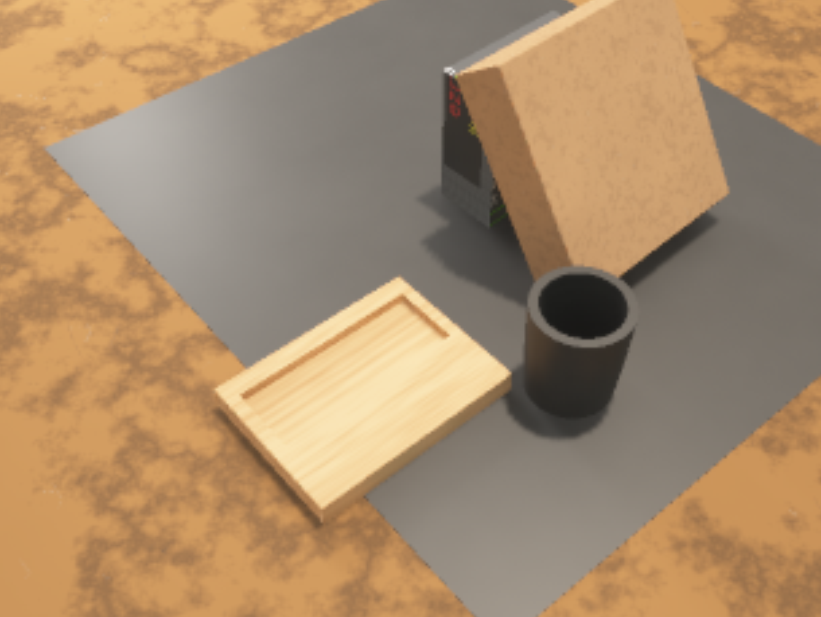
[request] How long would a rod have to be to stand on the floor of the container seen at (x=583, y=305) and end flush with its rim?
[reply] 48 mm
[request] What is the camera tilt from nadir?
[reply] 42°
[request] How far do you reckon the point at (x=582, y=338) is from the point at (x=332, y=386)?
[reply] 113 mm
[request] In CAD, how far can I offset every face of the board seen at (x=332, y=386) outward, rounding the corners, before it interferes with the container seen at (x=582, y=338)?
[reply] 5 mm
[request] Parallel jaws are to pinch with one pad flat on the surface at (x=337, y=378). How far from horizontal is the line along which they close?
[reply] 90°
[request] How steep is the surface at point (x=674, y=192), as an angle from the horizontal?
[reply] 56°
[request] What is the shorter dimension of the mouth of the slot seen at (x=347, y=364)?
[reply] 34 mm
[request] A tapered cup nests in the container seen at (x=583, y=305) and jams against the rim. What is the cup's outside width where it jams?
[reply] 36 mm
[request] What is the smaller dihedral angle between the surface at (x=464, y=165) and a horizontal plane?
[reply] 90°
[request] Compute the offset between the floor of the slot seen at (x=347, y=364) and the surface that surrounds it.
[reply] 5 mm
